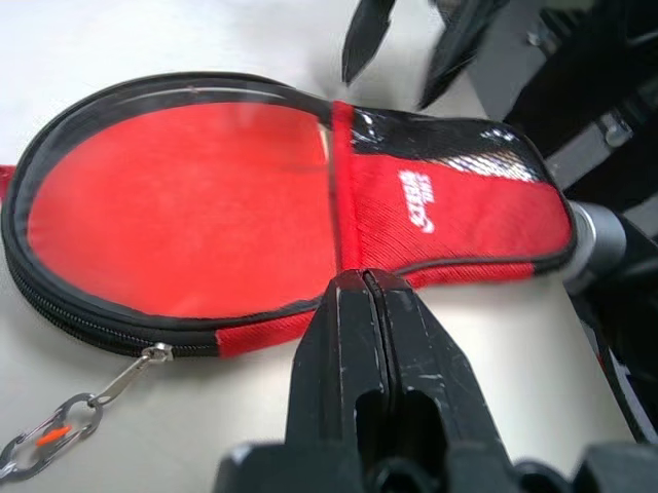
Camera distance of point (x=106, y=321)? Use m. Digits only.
0.138
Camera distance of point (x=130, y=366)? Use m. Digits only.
0.150
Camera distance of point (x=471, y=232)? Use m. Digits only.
0.193
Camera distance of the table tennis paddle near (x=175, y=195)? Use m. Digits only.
0.178
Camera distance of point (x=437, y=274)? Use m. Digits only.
0.181
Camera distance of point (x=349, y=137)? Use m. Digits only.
0.217
